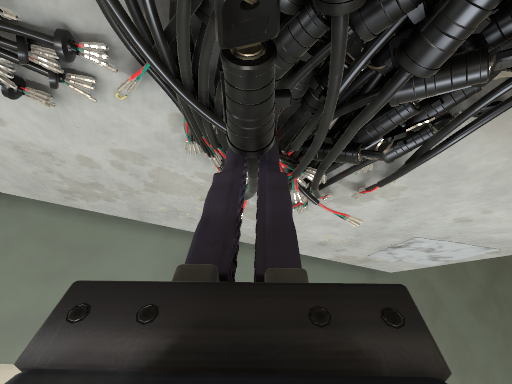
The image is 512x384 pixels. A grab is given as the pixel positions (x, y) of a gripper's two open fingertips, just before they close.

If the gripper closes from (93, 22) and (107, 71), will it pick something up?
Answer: Yes

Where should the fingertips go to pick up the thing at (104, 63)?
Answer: [[82, 23], [100, 67]]

